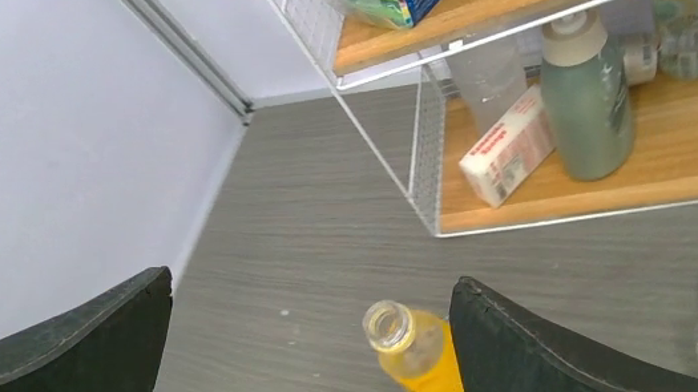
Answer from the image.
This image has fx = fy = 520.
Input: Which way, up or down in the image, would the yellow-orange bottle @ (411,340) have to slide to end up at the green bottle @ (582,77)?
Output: up
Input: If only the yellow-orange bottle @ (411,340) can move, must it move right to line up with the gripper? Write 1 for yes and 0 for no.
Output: 0
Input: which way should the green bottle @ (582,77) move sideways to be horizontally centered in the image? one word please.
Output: left
